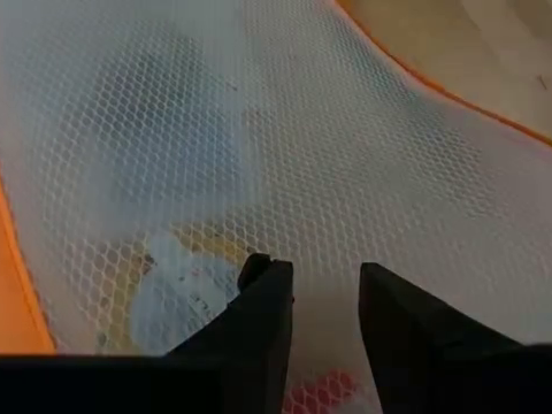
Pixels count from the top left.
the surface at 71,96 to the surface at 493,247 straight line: 198 mm
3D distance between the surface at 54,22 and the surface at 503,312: 246 mm
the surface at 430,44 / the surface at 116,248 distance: 224 mm
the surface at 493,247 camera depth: 161 mm
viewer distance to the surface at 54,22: 187 mm
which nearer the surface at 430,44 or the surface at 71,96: The surface at 71,96
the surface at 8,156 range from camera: 146 mm
